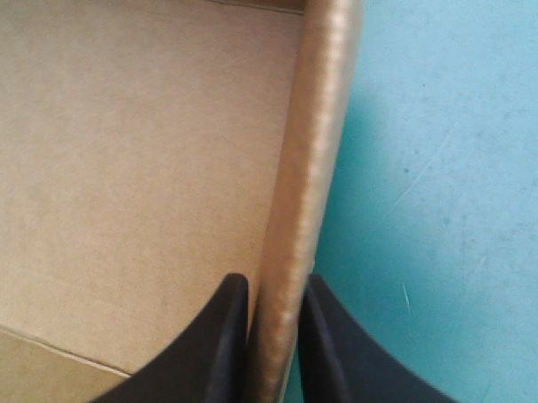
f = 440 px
Q1. Distance the end effector must still advance to draw even with the flat-cut brown cardboard box at pixel [86, 269]? Tell me briefly.
A1. Approximately 0.09 m.

Q2. Does the flat-cut brown cardboard box at pixel [86, 269] appear on the left or right relative to the tool tip? Tell me briefly.
A2. That's left.

